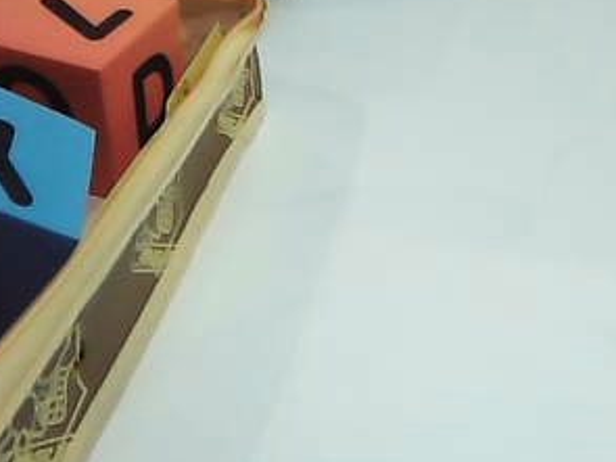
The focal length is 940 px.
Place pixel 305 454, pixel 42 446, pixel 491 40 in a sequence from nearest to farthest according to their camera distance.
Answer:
pixel 42 446 < pixel 305 454 < pixel 491 40

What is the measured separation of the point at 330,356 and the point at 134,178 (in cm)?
7.5

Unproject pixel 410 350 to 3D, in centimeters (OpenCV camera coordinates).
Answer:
(3.0, 3.5, 27.9)

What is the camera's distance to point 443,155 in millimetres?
356

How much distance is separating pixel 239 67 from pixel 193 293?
0.251 feet

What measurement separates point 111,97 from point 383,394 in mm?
123

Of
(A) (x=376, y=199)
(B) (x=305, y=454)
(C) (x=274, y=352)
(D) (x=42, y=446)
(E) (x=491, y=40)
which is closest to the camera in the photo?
(D) (x=42, y=446)

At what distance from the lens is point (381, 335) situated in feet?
0.93

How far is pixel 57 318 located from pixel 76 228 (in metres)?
0.03

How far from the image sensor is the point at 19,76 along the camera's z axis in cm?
29.7

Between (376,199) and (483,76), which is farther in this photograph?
(483,76)

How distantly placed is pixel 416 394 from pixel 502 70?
0.628 ft

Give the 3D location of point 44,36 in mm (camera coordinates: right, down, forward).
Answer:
(-81, -60, 299)

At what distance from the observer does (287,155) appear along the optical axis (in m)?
0.35

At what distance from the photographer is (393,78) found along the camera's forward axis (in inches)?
15.65

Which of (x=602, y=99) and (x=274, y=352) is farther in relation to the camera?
(x=602, y=99)

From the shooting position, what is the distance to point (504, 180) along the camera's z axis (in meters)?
0.35

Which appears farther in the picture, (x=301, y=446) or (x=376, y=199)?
(x=376, y=199)

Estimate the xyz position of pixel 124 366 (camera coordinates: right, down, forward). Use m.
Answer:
(-0.050, 0.037, 0.265)

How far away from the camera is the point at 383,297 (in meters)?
0.29

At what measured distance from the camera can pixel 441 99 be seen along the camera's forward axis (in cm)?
38.7

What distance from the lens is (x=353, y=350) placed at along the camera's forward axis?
27.8 centimetres

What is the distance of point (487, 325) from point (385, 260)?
0.135ft
